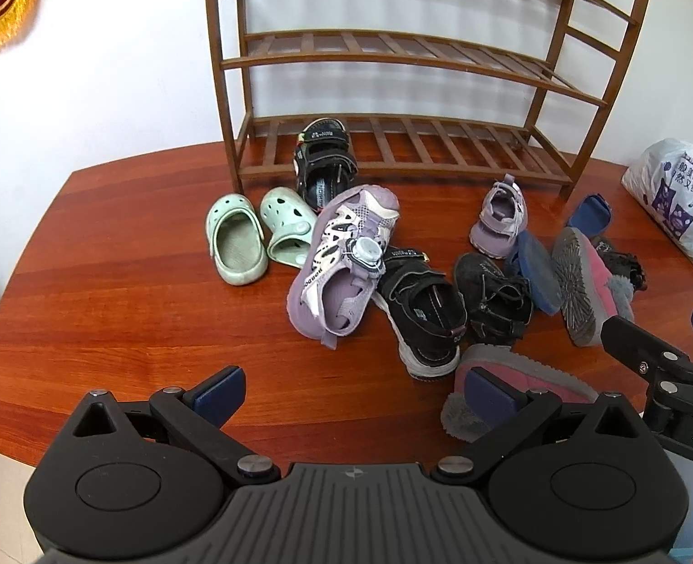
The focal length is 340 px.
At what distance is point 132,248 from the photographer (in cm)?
49.6

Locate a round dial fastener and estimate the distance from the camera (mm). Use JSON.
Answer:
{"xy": [366, 250], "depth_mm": 337}

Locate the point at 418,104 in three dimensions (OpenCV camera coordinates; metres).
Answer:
(0.160, -0.400, 0.685)

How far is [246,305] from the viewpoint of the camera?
439 millimetres

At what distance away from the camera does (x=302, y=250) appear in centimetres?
46.8

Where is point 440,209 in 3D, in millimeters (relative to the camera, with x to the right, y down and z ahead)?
(164, -128, 576)

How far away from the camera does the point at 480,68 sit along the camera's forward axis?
0.41 m

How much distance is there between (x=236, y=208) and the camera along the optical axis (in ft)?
1.49

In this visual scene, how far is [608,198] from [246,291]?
0.86m

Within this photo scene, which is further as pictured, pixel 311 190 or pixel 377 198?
pixel 311 190

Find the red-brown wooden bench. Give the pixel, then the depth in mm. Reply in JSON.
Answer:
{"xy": [123, 315], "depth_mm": 418}

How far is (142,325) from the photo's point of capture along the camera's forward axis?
41.0 centimetres

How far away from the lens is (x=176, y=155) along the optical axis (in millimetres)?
670

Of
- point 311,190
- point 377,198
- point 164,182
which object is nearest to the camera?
point 377,198

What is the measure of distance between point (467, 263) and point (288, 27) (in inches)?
21.61

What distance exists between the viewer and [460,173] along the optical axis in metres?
0.57

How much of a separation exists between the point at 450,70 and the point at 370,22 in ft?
0.68

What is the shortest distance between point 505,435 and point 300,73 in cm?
71.9

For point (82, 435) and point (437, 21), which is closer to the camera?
point (82, 435)
